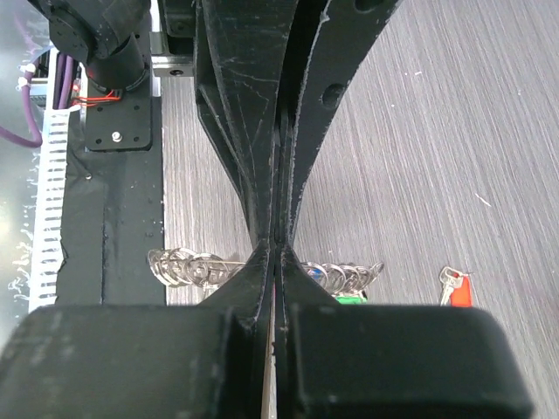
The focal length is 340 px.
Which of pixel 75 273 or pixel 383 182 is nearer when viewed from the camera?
pixel 75 273

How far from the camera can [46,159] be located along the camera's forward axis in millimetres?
366

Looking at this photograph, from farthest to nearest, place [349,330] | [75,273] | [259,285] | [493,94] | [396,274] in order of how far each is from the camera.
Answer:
1. [493,94]
2. [396,274]
3. [75,273]
4. [259,285]
5. [349,330]

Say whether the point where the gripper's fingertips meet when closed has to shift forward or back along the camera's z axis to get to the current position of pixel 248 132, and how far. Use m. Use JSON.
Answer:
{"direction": "back", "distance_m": 0.035}

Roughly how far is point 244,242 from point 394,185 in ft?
0.612

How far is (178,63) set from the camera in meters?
0.147

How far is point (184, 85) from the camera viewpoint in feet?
1.348

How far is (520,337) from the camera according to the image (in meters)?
0.367

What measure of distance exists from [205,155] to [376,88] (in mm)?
234

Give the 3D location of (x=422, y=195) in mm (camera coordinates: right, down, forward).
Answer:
(167, -17, 402)

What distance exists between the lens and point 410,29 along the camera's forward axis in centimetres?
47.2

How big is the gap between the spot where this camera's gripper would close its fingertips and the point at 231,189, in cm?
23.9

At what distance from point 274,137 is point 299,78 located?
0.023m

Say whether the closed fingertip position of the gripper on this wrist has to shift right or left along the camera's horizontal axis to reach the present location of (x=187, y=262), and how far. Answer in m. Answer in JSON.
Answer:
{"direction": "left", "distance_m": 0.046}

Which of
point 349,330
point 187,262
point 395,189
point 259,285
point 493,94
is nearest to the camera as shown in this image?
point 349,330

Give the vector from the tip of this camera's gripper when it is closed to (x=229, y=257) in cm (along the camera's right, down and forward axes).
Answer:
(-5.1, 3.3, 20.9)

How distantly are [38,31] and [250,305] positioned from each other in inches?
19.52

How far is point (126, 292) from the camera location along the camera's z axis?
338mm

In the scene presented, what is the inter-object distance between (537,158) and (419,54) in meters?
0.204

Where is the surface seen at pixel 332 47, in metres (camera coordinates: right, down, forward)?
(0.014, -0.045, 0.096)

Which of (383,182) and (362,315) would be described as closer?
(362,315)

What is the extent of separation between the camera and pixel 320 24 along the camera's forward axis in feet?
0.290

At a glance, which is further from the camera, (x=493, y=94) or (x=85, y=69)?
(x=493, y=94)

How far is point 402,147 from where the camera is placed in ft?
1.369

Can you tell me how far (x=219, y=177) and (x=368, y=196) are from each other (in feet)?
0.560

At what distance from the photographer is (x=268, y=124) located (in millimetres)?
113

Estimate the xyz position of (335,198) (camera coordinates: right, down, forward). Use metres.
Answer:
(0.063, -0.012, 0.389)
